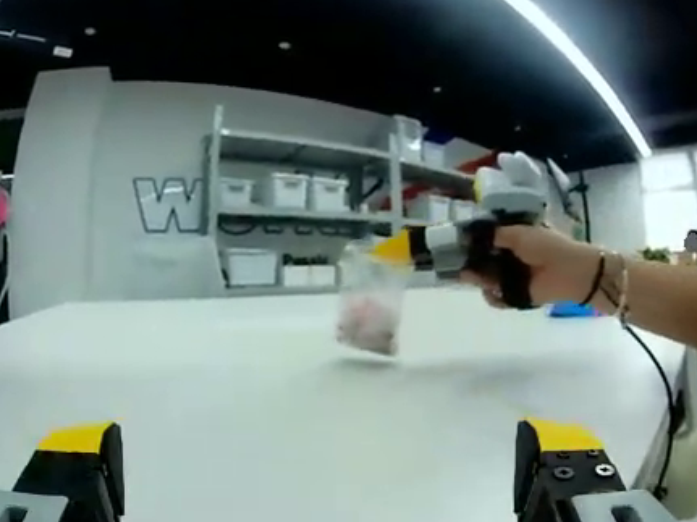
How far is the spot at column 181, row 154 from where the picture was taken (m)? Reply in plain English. 2.67 metres from the camera.
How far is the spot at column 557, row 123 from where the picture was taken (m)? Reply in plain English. 3.72 metres from the camera.
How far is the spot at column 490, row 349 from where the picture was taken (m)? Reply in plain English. 0.40 metres from the camera.
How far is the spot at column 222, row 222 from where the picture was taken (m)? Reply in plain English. 2.83 metres from the camera.
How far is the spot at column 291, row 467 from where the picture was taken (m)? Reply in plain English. 0.15 metres from the camera.
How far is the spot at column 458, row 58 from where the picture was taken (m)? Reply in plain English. 2.72 metres from the camera.
